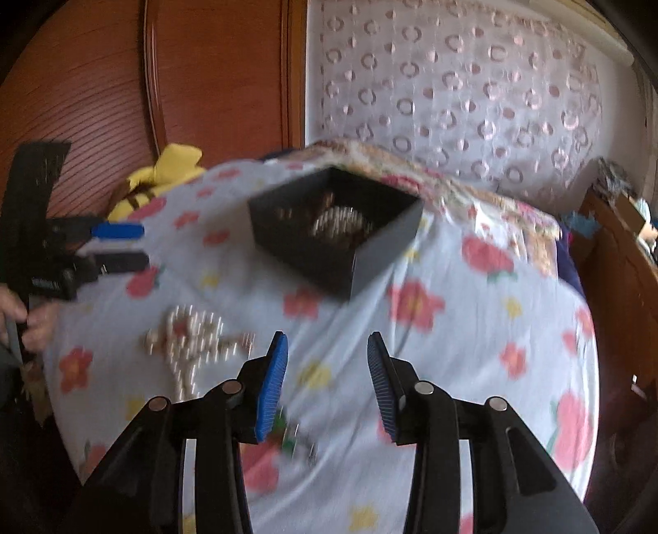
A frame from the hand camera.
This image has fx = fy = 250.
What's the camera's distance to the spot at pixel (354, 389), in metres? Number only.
0.159

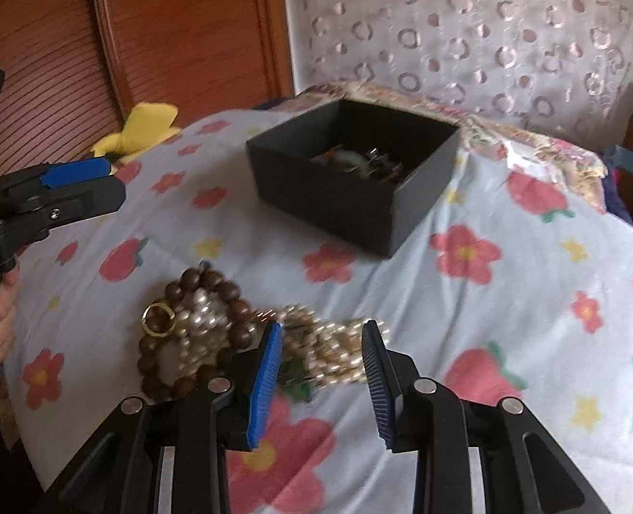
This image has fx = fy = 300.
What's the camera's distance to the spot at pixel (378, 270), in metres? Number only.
0.187

